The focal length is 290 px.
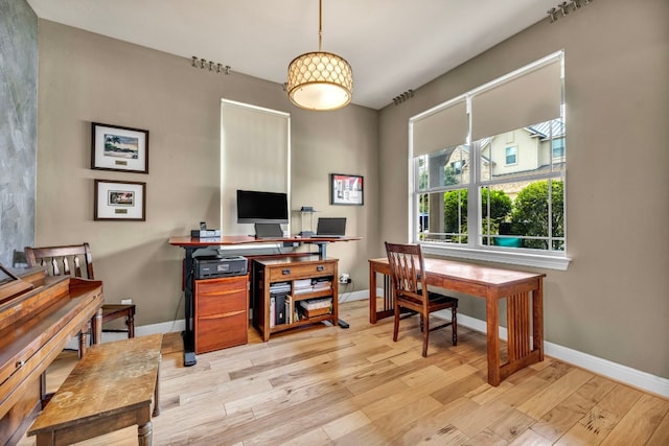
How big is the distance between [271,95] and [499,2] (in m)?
2.34

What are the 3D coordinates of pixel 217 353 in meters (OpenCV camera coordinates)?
(-0.98, 1.10, 2.45)

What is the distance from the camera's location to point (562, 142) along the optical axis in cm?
237

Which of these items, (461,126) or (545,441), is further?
(461,126)

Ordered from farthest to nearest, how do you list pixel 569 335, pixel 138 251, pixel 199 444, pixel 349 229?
pixel 349 229 → pixel 138 251 → pixel 569 335 → pixel 199 444

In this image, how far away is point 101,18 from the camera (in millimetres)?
2398

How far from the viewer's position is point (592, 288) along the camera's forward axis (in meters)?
2.17

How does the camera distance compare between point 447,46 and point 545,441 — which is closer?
point 545,441

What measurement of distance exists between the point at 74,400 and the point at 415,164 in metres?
3.69

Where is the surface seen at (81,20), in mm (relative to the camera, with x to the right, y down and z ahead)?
(-2119, -1695, 2428)

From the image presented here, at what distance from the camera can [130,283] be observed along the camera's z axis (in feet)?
8.92

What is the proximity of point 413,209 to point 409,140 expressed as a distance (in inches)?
35.6

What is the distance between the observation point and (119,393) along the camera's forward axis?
3.78 ft

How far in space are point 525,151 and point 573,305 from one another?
1.34m

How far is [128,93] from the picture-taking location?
271 cm

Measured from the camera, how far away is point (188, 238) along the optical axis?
104 inches

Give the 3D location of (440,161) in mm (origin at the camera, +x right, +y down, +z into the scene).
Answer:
(1266, -736, 3465)

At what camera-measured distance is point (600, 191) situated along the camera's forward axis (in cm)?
213

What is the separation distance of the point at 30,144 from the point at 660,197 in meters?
4.53

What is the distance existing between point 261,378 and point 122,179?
7.14ft

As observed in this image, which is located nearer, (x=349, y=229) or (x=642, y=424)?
(x=642, y=424)

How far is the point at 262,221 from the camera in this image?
2.98 m

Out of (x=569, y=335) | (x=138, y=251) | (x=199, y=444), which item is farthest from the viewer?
(x=138, y=251)
